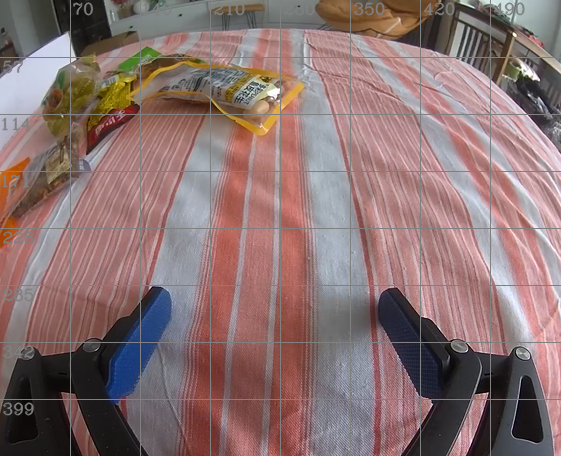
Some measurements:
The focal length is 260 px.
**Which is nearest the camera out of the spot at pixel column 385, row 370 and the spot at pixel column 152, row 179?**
the spot at pixel column 385, row 370

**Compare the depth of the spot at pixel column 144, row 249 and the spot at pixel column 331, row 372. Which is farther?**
the spot at pixel column 144, row 249

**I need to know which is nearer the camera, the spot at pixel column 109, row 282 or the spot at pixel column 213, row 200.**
the spot at pixel column 109, row 282

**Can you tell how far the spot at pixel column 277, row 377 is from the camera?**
approx. 0.097 metres

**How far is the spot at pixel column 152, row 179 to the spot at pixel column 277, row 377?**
approx. 0.145 metres

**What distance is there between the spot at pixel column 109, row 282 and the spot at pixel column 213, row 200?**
approx. 0.078 metres

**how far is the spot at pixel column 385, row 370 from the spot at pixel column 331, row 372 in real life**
approx. 0.025 metres

